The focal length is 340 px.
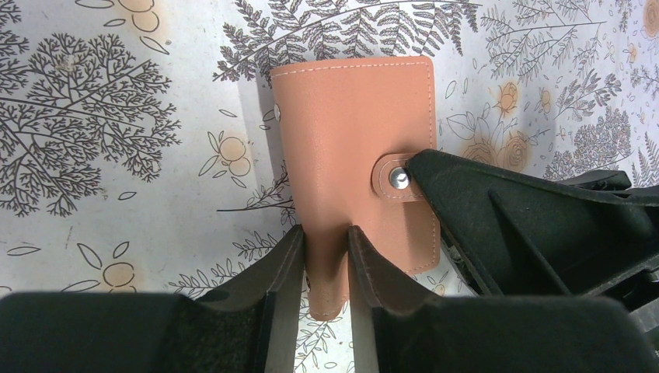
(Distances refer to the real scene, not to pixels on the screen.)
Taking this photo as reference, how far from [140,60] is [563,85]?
0.281m

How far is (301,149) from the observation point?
12.9 cm

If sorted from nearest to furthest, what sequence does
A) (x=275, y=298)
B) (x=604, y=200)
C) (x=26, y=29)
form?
(x=275, y=298)
(x=26, y=29)
(x=604, y=200)

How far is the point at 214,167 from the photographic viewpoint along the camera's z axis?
0.431ft

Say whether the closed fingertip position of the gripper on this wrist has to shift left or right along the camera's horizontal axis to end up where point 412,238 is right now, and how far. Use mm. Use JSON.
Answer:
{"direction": "right", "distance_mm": 42}

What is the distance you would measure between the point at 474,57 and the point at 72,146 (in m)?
0.203

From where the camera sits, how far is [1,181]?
101 millimetres

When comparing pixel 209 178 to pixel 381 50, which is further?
pixel 381 50

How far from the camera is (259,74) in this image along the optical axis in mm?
136

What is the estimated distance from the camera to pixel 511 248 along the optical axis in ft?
0.447

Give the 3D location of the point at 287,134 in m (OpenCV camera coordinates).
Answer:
(-0.017, -0.021, 0.129)

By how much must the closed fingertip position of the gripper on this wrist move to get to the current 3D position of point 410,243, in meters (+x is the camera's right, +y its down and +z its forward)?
(0.042, 0.008, 0.016)

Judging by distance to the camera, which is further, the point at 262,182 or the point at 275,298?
the point at 262,182

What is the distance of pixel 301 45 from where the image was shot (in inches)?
5.65

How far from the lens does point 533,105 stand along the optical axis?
23.4 cm

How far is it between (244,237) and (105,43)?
0.277ft

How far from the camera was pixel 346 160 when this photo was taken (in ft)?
0.448

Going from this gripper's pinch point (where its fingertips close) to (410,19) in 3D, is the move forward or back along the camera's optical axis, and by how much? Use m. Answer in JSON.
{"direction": "forward", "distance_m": 0.022}

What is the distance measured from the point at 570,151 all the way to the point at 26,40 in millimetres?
329

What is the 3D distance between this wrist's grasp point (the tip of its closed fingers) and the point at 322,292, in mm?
26

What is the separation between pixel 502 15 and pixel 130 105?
21.5 centimetres

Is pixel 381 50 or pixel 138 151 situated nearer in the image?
pixel 138 151

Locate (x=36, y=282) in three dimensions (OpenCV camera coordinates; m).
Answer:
(-0.096, 0.030, 0.108)

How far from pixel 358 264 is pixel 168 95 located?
0.297 ft

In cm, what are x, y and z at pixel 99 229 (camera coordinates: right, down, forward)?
(-8.0, 1.4, 11.5)

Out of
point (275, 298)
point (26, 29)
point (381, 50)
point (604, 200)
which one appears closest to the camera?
point (275, 298)

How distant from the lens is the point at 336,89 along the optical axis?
128mm
